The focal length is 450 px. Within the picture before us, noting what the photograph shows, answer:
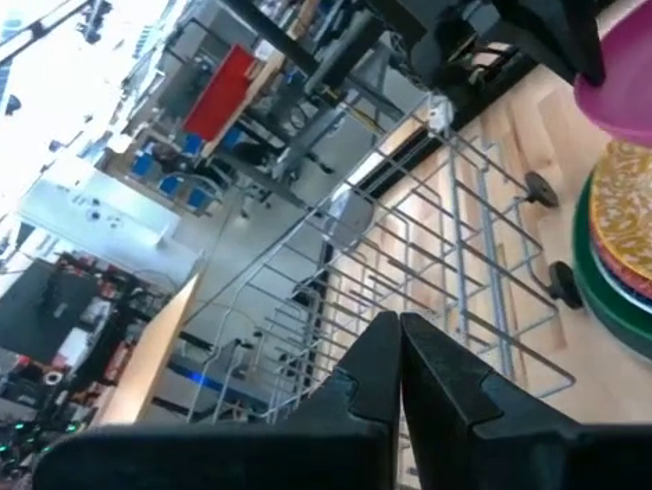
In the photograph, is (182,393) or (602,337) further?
(182,393)

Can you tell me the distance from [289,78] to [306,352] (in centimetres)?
294.5

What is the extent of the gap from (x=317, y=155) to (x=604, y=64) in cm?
385.5

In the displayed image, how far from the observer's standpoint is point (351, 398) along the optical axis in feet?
0.209

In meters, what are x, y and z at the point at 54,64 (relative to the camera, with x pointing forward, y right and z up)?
(4.938, -2.839, 1.890)

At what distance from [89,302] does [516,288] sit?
3034 millimetres

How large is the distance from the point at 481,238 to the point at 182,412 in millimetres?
3012

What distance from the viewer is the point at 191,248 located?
228.81 inches

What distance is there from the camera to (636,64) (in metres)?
0.264

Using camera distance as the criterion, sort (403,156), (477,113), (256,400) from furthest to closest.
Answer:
(256,400) > (403,156) > (477,113)

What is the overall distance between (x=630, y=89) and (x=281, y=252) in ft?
11.766

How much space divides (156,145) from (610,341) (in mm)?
5616

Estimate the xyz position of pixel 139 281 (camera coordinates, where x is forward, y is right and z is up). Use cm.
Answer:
(302.8, -121.2, -24.3)

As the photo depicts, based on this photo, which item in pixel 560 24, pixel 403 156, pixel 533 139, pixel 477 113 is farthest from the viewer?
pixel 403 156

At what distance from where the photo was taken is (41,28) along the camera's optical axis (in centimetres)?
346.4

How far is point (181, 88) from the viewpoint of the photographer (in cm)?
394.9

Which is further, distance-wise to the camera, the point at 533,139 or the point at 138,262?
the point at 138,262

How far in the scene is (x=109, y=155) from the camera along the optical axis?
5.487 meters

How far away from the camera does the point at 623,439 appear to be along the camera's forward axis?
0.033 m

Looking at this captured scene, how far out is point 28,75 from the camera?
4.755 meters

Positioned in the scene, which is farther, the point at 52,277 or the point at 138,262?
the point at 138,262

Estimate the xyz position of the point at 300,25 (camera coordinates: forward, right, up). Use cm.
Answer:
(256.9, -13.8, 123.5)

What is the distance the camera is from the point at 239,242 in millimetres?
5008
